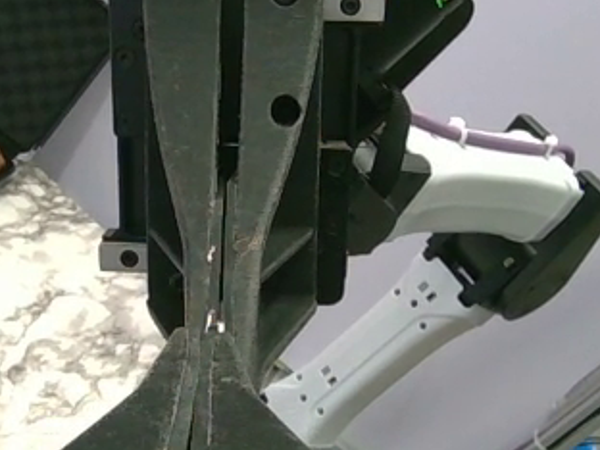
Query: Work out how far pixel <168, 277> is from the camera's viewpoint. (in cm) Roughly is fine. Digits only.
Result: 22
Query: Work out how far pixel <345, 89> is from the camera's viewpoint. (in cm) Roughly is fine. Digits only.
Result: 24
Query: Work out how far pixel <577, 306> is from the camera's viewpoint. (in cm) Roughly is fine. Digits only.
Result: 86
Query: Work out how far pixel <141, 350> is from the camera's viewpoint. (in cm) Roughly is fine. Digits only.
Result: 82
